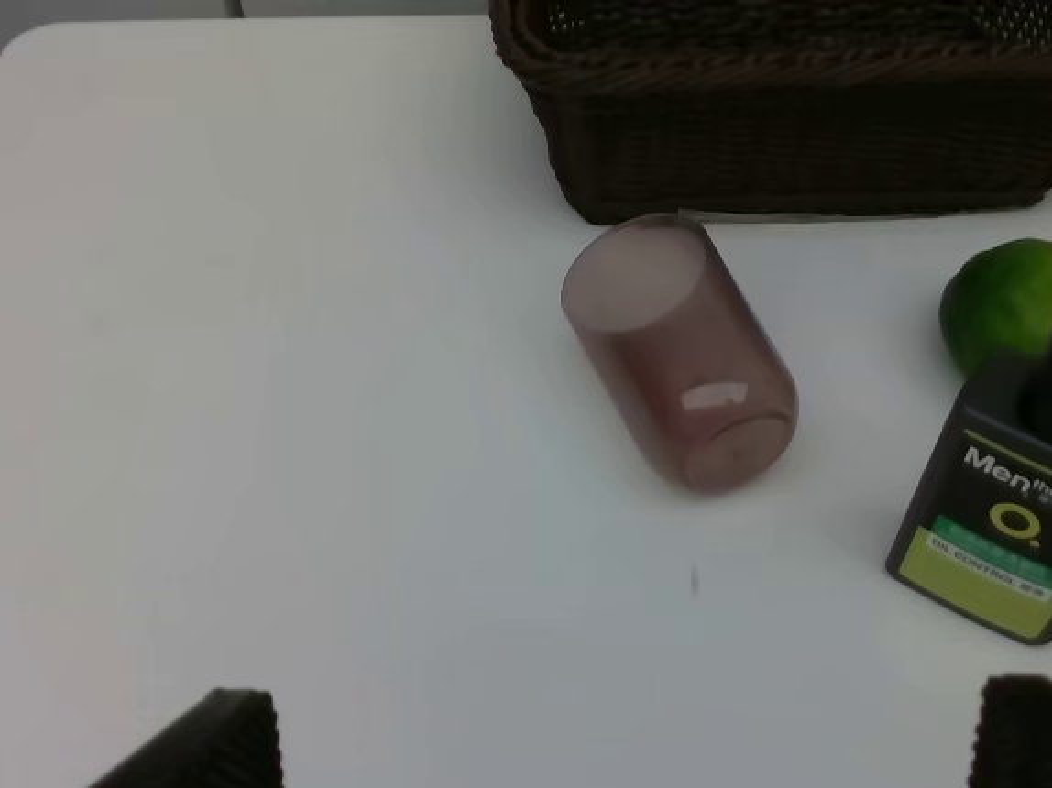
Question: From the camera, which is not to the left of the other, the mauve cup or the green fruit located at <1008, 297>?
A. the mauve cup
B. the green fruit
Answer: B

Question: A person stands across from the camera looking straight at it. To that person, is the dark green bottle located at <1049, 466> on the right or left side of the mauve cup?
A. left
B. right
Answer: A

